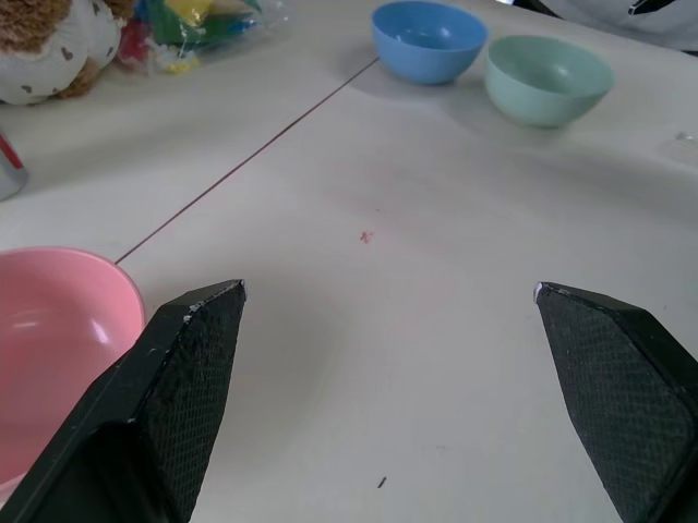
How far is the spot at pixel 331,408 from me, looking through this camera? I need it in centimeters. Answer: About 23.6 cm from the camera.
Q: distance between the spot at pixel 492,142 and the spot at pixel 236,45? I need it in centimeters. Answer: The distance is about 30.4 cm.
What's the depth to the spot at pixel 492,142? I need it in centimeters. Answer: 41.1 cm from the camera.
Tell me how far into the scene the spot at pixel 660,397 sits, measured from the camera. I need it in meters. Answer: About 0.063 m.
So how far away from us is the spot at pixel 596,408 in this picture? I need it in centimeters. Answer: Depth: 7.9 cm.
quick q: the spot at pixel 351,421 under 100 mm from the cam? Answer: no
